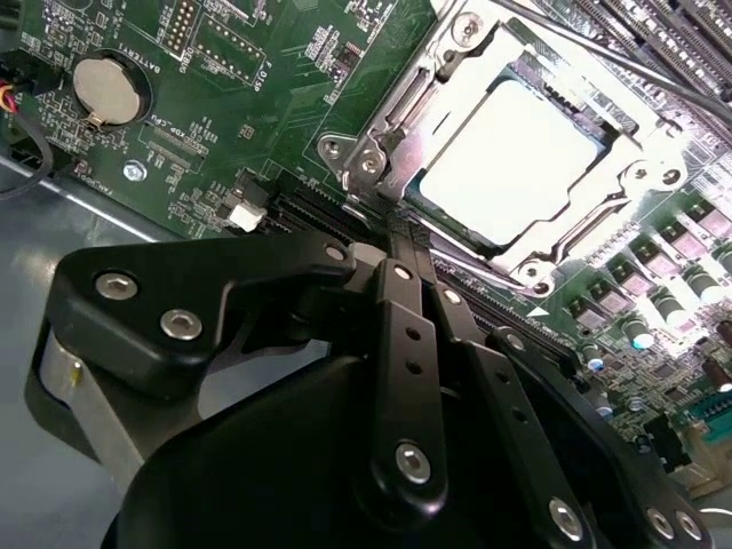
the cpu near (x=515, y=154) z distance from camera (m) = 0.14
less depth (the surface at (x=410, y=337) vs the surface at (x=46, y=30)) = surface at (x=410, y=337)
the surface at (x=711, y=177) range from camera (m) = 0.14
farther from viewpoint the surface at (x=512, y=85) vs the surface at (x=235, y=439) = surface at (x=512, y=85)
the surface at (x=477, y=82) z distance from camera (m) = 0.13
viewer distance to the surface at (x=628, y=144) (m) = 0.13
point-to-point distance the surface at (x=711, y=177)–the cpu near (x=515, y=154) (m) = 0.07
